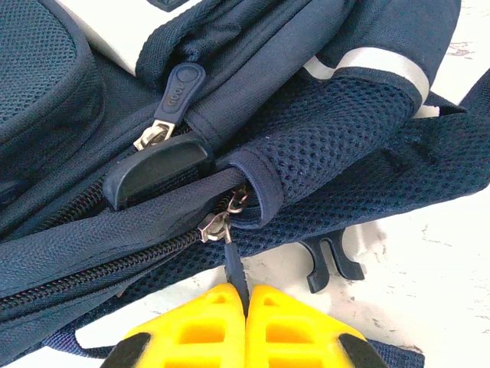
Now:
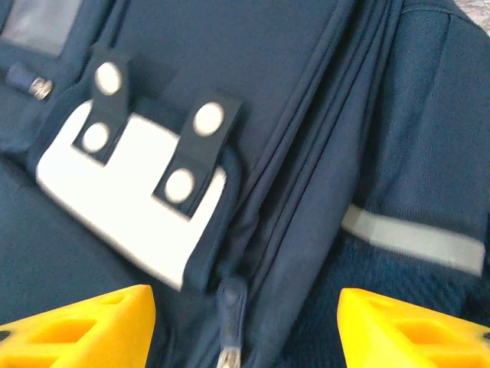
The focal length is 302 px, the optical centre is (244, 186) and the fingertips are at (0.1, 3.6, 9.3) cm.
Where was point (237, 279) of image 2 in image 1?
[199, 66]
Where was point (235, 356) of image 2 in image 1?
[166, 131]
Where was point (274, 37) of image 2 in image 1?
out of view
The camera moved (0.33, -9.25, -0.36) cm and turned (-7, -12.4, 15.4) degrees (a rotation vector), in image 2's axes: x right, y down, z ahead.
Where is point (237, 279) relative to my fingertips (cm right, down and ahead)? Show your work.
Match in image 1: (199, 66)
Lens distortion: small
Without the rotation = (199, 66) rotated by (7, 12.4, -15.4) degrees = (227, 33)
Disparity in y = 33 - 279 = -246 px
Pixels from centre = 33 - 186 = -153 px
Depth = (focal length × move down - pixels from centre × move ahead) / disparity = (302 × (-9.25) - (-153) × (-0.36)) / (-246) = (-2793.5 - 55.08) / (-246) = -2848.58 / (-246) = 11.6 cm
Right of the camera = (x - centre x) × depth / focal length = (237 - 244) × 11.6 / 302 = -0.3 cm
Down from the camera = (y - centre y) × depth / focal length = (279 - 186) × 11.6 / 302 = 3.6 cm
Offset = (right, down, depth) - fingertips = (-0.3, 3.6, 11.6) - (0.1, 3.6, 9.3) = (-0.4, 0.0, 2.3) cm
Is that point where the fingertips would close? no
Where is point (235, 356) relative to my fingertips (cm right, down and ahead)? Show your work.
Match in image 1: (166, 131)
Lens distortion: small
Without the rotation = (166, 131) rotated by (7, 12.4, -15.4) degrees = (215, 109)
Disparity in y = 109 - 356 = -247 px
Pixels from centre = 109 - 186 = -77 px
Depth = (focal length × move down - pixels from centre × move ahead) / disparity = (302 × (-9.25) - (-77) × (-0.36)) / (-247) = (-2793.5 - 27.72) / (-247) = -2821.22 / (-247) = 11.4 cm
Right of the camera = (x - centre x) × depth / focal length = (235 - 244) × 11.4 / 302 = -0.3 cm
Down from the camera = (y - centre y) × depth / focal length = (356 - 186) × 11.4 / 302 = 6.4 cm
Offset = (right, down, depth) - fingertips = (-0.3, 6.4, 11.4) - (0.1, 3.6, 9.3) = (-0.4, 2.8, 2.1) cm
Is that point where the fingertips would close? no
